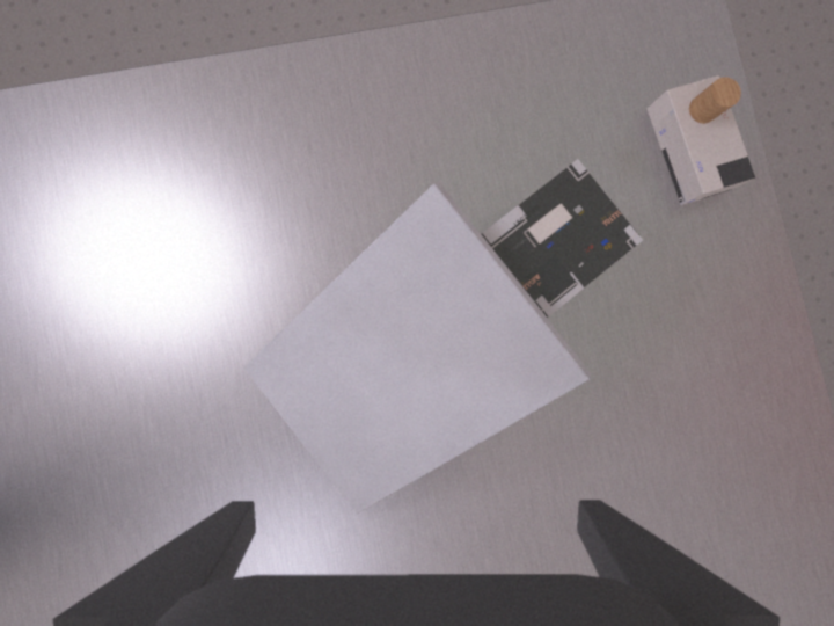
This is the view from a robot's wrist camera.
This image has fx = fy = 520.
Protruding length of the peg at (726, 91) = 22 mm
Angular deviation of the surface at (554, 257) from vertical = 90 deg
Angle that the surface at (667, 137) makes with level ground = 90 deg
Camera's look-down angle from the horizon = 84 deg
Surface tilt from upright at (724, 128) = 90 deg
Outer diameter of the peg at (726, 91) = 18 mm
